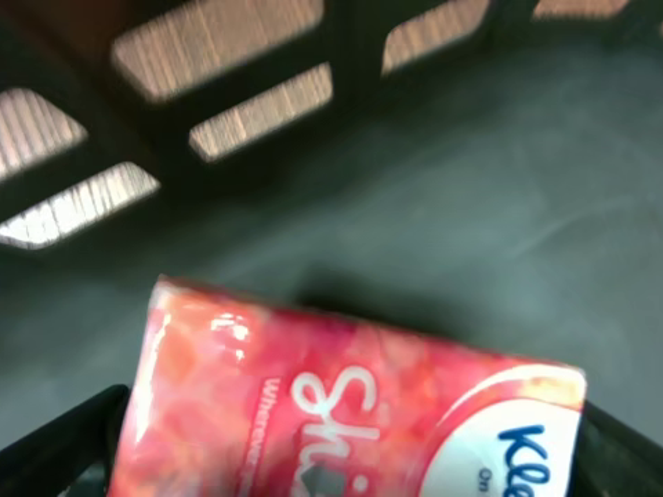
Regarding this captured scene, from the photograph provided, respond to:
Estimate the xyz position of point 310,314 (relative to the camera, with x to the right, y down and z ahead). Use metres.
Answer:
(-0.003, 0.010, 0.070)

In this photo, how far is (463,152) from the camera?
101 mm

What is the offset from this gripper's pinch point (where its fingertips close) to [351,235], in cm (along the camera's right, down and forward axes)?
(0.4, -3.7, 0.6)

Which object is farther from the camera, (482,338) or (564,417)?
(482,338)

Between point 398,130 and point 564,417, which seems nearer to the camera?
point 564,417

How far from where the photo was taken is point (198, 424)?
0.067 m

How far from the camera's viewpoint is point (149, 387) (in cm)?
6.7

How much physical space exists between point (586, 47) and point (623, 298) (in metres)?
0.055

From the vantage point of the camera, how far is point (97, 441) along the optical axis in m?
0.080

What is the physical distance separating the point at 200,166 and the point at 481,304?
0.223 ft

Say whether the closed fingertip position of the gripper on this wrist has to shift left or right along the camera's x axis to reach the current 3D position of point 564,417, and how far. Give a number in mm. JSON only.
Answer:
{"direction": "right", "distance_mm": 37}

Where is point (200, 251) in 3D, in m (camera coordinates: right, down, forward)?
(-0.029, 0.001, 0.100)

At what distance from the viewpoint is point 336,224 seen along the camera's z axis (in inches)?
3.99

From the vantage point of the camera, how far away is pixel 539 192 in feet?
0.330

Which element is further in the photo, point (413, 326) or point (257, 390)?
point (413, 326)

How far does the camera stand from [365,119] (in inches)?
3.87

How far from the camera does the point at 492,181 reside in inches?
3.97

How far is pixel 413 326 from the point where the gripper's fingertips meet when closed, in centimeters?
2.5

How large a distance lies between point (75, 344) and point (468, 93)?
10.4cm

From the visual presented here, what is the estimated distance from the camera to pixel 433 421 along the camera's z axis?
0.069m

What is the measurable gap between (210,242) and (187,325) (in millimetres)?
36

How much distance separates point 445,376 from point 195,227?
0.062 metres

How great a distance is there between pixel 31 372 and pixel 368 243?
8.1 centimetres

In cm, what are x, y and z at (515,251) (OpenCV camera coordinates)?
(4.2, 0.1, 10.0)
